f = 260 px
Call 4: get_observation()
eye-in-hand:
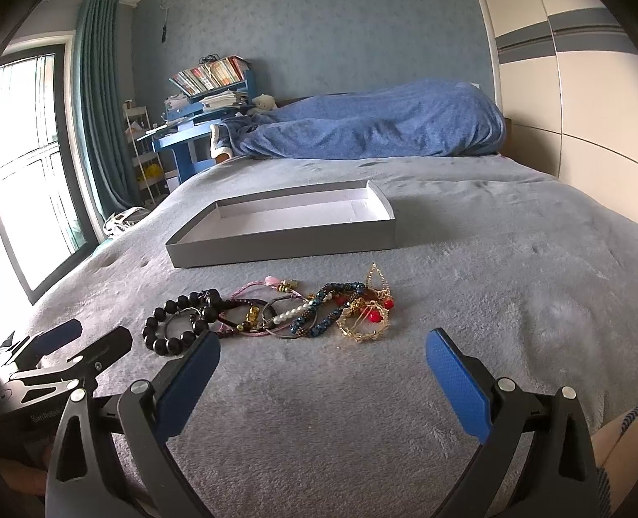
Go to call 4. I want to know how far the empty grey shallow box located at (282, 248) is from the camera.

Approximately 289mm

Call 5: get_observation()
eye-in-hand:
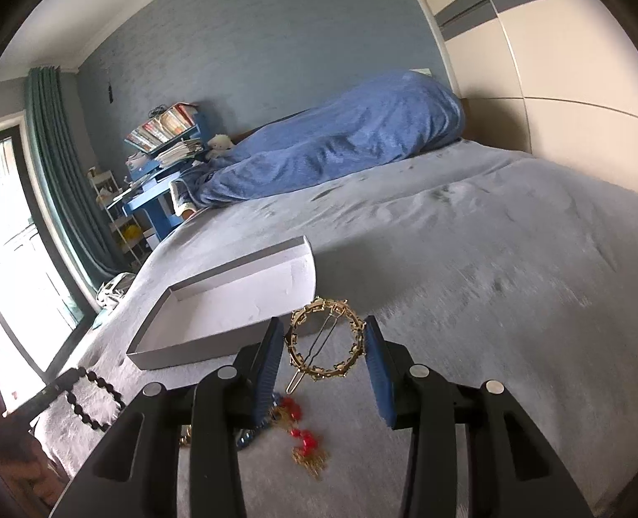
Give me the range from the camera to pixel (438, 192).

Approximately 495mm

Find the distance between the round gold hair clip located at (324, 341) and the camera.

Approximately 254mm

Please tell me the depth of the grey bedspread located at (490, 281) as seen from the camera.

Approximately 234mm

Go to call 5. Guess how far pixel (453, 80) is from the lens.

Approximately 1399mm

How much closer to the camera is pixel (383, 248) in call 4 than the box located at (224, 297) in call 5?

111mm

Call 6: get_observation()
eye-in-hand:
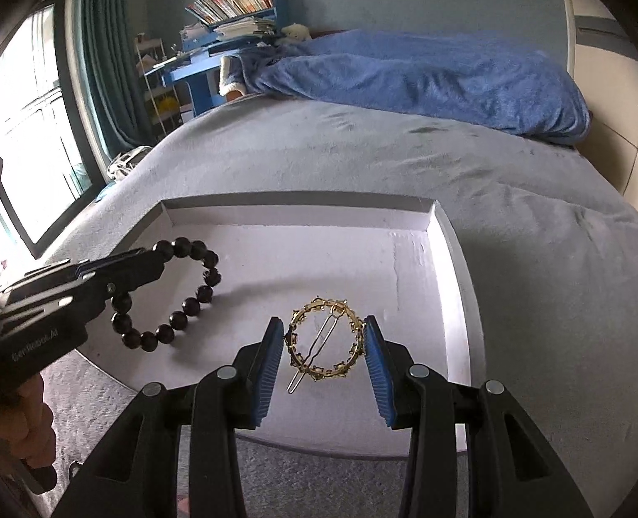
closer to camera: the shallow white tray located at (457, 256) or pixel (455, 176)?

The shallow white tray located at (457, 256)

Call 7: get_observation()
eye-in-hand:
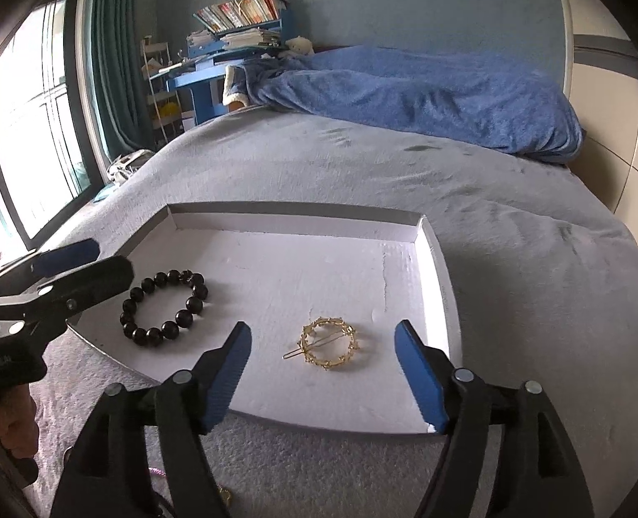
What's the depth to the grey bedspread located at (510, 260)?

Approximately 226mm

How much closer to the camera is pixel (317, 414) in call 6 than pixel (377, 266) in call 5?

217mm

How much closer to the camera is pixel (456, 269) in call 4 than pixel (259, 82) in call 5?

1263mm

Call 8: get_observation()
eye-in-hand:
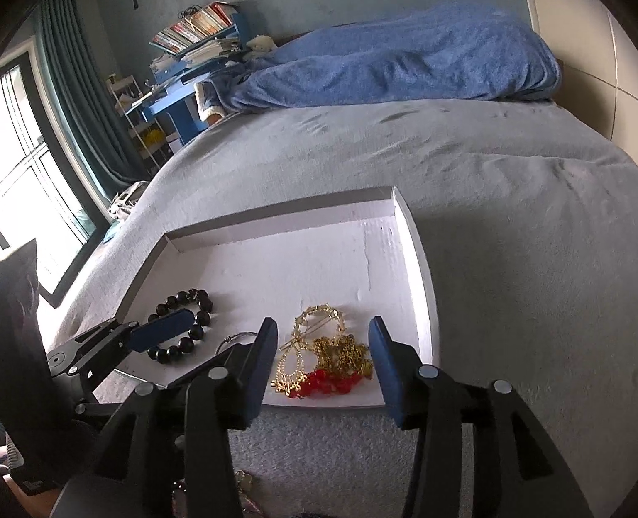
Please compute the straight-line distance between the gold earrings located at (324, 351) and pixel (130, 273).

Approximately 339mm

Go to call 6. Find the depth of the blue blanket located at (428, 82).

Approximately 622mm

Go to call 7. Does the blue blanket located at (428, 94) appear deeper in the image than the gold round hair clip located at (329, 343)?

Yes

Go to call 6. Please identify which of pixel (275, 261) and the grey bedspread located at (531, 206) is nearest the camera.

Pixel (275, 261)

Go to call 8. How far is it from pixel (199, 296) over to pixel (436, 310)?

Approximately 205mm

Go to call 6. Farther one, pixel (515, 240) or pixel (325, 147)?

Pixel (325, 147)

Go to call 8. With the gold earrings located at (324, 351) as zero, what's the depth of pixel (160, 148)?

Approximately 1543mm

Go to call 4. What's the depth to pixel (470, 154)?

Approximately 881mm

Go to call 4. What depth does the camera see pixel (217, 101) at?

Approximately 1200mm

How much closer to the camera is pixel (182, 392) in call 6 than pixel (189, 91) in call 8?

1028mm

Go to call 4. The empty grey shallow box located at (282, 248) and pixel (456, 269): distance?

Approximately 191mm

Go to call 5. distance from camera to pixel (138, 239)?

Approximately 1914mm

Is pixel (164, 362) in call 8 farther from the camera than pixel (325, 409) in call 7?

Yes

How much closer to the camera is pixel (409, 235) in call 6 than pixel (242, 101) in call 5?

1348mm

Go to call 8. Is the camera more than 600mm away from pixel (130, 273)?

No

